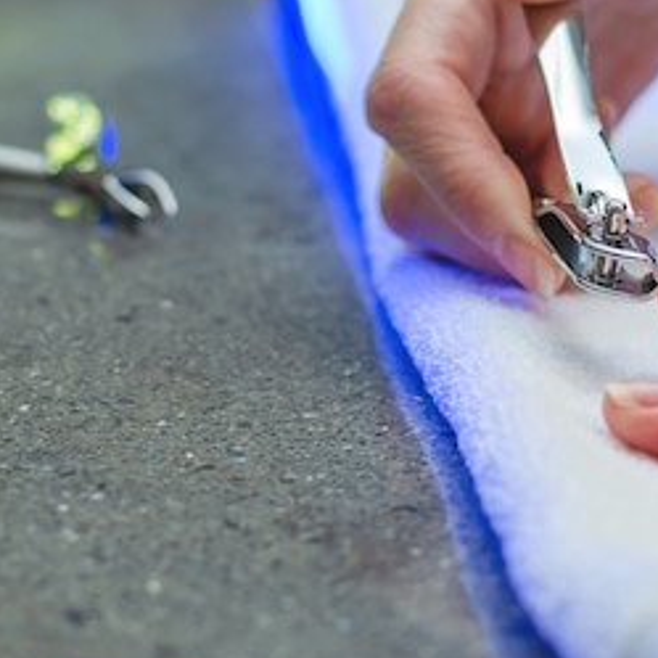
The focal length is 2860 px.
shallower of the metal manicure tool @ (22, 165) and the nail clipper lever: nail clipper lever
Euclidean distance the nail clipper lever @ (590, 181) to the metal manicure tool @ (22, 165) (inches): 7.6
